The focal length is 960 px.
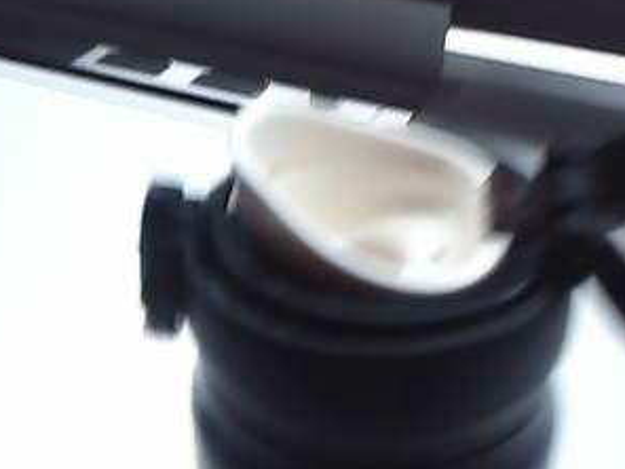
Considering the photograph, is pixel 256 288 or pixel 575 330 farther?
pixel 575 330

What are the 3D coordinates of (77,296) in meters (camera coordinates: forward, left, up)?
(0.444, 0.106, -0.028)

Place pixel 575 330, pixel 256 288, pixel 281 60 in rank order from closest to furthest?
pixel 256 288 < pixel 575 330 < pixel 281 60

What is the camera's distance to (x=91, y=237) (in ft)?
1.57

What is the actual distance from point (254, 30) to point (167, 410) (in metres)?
0.33

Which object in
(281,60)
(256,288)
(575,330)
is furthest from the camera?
(281,60)

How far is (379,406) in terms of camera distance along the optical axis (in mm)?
129

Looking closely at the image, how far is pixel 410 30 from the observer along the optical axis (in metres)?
0.60

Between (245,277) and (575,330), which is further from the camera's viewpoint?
(575,330)

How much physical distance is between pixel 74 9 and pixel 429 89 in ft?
0.92

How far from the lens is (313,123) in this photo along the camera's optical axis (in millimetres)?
148

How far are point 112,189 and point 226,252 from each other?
392 mm

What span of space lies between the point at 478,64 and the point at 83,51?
0.872 ft

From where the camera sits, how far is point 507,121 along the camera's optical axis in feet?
1.85

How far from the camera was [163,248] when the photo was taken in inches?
5.60

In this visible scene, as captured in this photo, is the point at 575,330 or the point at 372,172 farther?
the point at 575,330

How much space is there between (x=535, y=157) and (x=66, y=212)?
0.838ft

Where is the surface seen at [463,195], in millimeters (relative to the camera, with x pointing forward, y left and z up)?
(144, -23, 6)

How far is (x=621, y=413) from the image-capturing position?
0.38 m

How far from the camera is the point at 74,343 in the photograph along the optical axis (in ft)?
1.37

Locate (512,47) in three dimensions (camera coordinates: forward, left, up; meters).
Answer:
(0.620, -0.131, 0.123)

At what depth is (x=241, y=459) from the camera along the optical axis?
0.14 m

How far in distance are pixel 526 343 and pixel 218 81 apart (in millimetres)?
504
